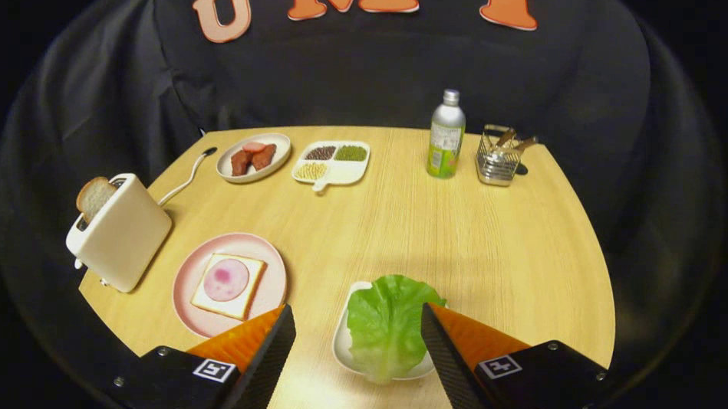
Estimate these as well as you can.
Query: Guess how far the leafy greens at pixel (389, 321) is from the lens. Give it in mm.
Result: 258 mm.
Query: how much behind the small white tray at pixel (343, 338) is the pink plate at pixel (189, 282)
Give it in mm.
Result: 54 mm.
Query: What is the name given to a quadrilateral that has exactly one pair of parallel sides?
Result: A trapezoid (or trapezium)
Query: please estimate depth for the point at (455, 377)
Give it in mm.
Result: 73 mm.
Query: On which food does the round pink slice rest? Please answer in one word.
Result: Bread
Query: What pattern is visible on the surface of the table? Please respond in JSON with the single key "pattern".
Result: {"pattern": "wood grain"}
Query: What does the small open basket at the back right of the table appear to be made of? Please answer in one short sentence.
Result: The basket appears to be made of metal wire.
